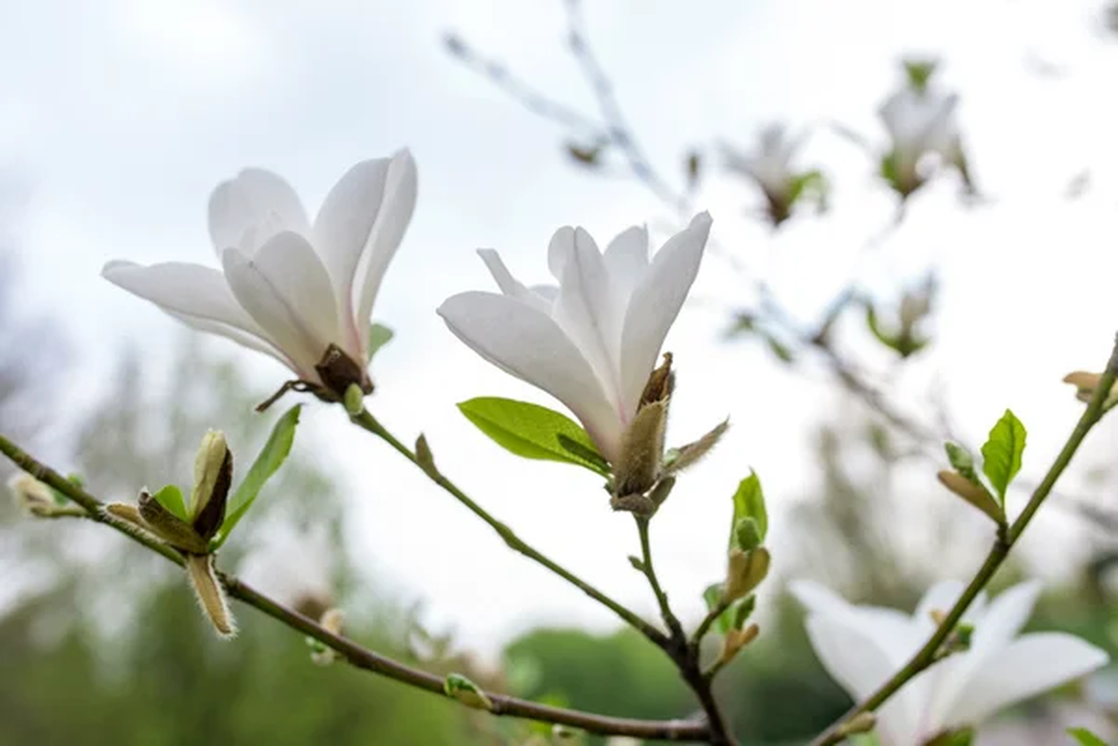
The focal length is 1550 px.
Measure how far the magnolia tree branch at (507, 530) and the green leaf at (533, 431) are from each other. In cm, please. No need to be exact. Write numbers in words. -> three centimetres
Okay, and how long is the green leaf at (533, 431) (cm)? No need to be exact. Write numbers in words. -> five centimetres
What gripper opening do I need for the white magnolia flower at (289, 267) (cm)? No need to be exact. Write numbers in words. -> eight centimetres
